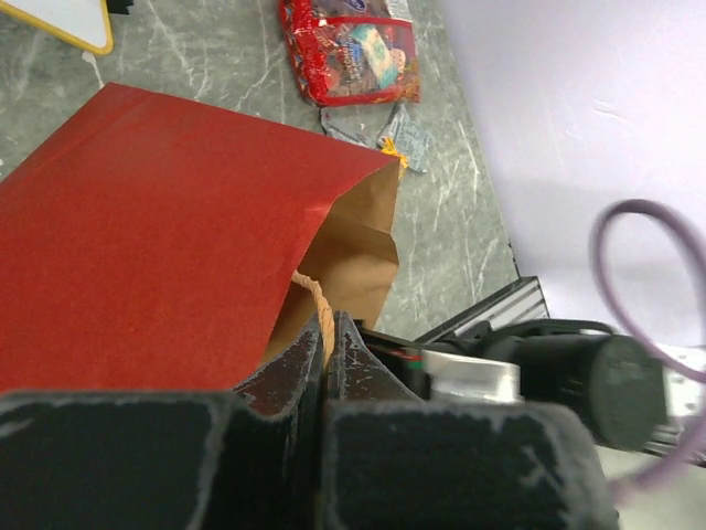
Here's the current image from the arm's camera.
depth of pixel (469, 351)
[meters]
0.264 meters
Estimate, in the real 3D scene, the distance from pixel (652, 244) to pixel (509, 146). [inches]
11.6 inches
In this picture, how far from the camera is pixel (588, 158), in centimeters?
71.4 centimeters
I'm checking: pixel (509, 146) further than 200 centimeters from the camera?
Nope
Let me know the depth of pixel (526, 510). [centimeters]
2.9 centimeters
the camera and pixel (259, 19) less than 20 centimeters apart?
Nope
